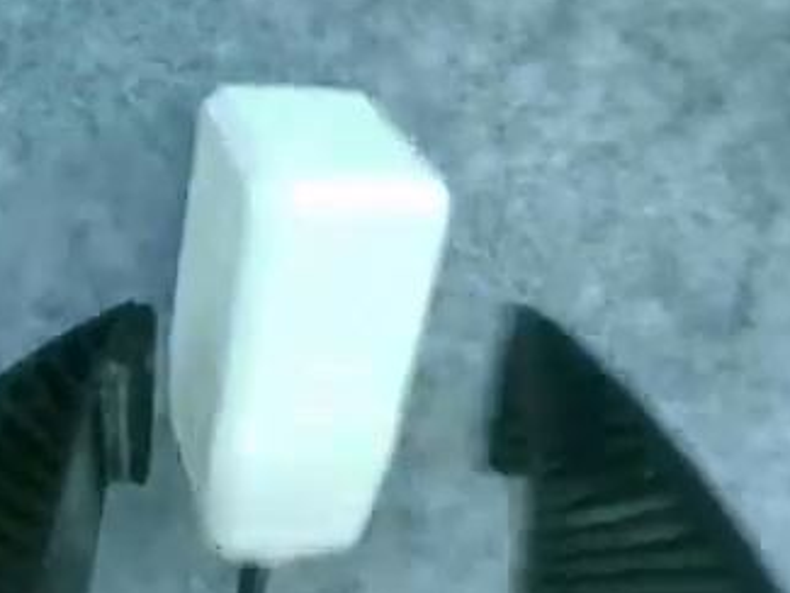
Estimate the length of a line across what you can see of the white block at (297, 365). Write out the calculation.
Actual size: about 5.7 cm
Endpoints: (272, 566), (333, 89)
Size in pixels = sqrt((333 - 272)^2 + (566 - 89)^2) = 481 px
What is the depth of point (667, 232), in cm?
14.5
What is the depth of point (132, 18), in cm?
13.9
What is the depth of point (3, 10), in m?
0.140
